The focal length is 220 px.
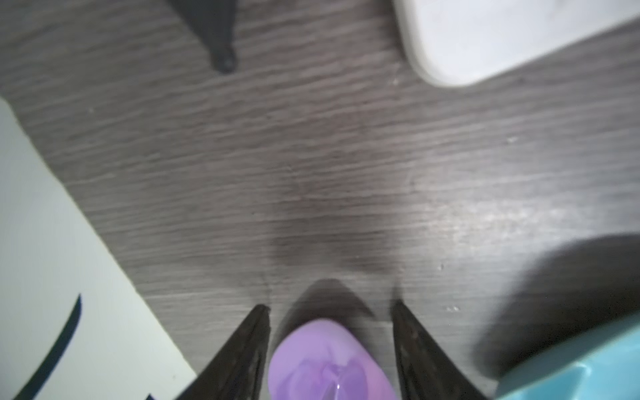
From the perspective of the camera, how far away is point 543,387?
84 millimetres

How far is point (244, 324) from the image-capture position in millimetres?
80

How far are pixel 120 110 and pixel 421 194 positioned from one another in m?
0.093

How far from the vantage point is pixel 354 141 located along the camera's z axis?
6.3 cm

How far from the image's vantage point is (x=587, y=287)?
0.075m

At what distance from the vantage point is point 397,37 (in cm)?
5.2

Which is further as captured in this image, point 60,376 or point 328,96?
point 60,376

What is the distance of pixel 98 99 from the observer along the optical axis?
6.5 centimetres

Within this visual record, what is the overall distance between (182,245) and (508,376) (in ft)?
0.471

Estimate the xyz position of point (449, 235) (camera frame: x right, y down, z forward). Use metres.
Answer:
(0.040, 0.013, 0.072)

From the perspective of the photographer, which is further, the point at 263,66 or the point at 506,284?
the point at 506,284

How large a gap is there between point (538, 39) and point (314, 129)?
0.160 feet

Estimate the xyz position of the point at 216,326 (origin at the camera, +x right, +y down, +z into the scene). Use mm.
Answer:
(-51, 58, 103)

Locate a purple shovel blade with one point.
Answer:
(326,360)

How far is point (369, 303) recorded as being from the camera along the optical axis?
88 mm

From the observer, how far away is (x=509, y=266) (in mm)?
74

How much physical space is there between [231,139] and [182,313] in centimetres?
8.5

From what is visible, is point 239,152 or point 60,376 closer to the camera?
point 239,152

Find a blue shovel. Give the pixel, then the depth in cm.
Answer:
(572, 364), 7.8 cm
